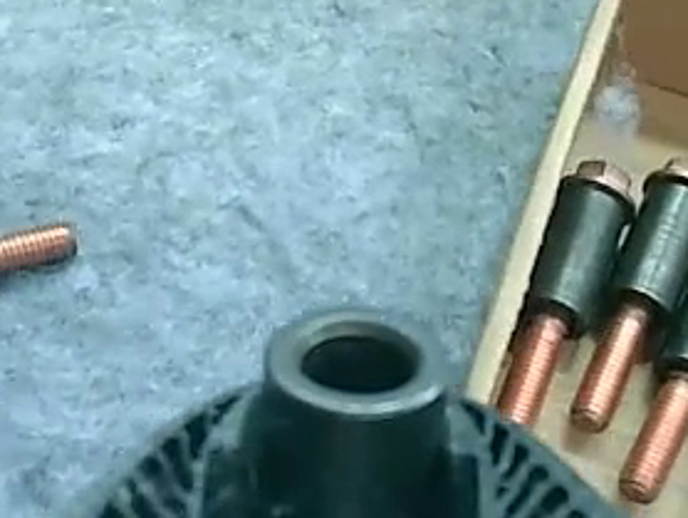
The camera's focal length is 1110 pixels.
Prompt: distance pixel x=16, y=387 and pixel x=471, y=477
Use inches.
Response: 6.4

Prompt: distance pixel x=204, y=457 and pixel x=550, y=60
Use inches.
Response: 8.9

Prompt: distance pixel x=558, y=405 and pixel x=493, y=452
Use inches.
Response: 5.7

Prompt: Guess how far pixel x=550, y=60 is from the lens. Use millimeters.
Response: 315

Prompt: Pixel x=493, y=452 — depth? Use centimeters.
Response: 11.9

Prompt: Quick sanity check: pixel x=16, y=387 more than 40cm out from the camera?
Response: No

